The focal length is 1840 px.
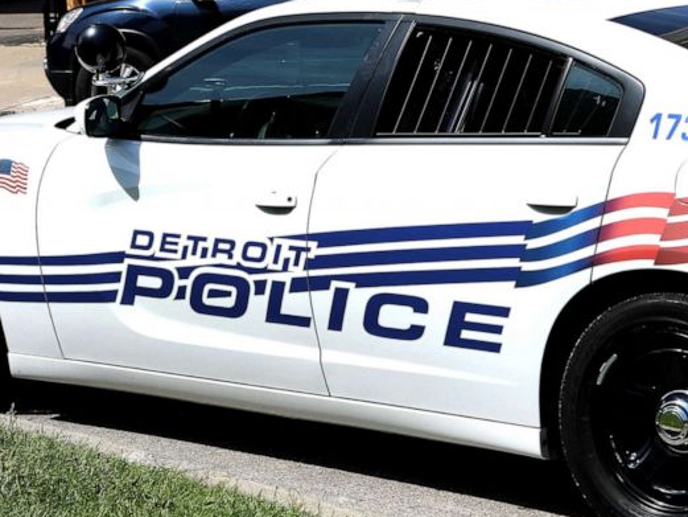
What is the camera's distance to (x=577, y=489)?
18.7 feet

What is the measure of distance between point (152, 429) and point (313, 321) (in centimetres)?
121

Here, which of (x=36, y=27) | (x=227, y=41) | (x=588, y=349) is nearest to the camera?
(x=588, y=349)

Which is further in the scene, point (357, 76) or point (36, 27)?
point (36, 27)

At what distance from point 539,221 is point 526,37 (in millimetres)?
642

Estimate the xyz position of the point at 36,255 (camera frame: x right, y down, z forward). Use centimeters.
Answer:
(-108, -1, 658)

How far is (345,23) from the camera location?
6.13 meters

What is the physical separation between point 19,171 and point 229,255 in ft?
3.31

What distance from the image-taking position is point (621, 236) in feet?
17.1

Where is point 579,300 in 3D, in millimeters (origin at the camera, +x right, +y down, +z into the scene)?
(683, 122, 5336)

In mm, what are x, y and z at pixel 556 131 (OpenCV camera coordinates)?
(635, -379, 5502)

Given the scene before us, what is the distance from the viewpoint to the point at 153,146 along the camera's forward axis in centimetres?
638

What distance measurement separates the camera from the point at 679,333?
5.12 meters

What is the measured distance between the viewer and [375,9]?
19.9 ft

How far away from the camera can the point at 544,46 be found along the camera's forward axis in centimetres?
563

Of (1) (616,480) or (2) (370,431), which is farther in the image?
(2) (370,431)

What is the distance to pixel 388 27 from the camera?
19.7ft

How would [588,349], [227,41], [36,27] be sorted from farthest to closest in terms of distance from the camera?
[36,27], [227,41], [588,349]

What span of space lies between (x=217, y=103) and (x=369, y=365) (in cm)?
114

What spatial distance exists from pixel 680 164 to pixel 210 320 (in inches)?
69.5

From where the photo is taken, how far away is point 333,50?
242 inches

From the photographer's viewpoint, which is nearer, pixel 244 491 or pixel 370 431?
pixel 244 491

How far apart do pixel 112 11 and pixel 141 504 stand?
1215 cm
